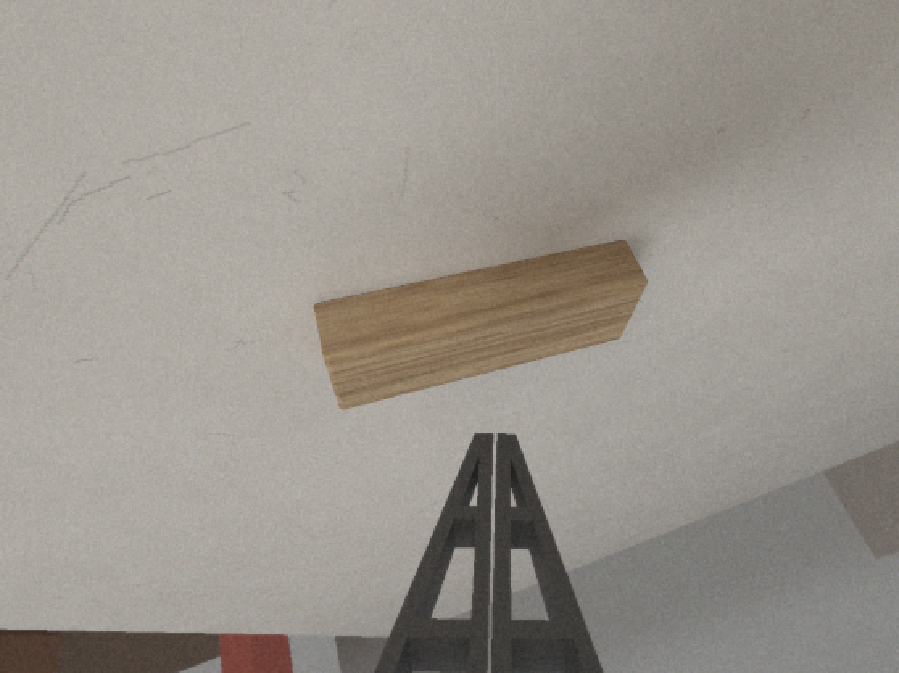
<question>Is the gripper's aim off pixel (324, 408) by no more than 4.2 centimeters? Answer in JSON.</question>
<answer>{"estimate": false}</answer>
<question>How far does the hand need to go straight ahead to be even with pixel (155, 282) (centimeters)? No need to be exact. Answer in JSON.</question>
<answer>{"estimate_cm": 2}</answer>
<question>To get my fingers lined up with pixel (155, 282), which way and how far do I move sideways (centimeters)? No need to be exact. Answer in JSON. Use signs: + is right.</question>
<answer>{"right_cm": -8}</answer>
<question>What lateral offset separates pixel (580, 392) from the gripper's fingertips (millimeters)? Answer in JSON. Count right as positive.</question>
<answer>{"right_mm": 39}</answer>
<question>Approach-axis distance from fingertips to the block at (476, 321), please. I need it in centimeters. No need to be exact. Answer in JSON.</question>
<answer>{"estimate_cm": 4}</answer>
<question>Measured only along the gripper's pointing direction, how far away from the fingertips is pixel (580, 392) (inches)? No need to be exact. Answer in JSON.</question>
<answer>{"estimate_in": 5}</answer>
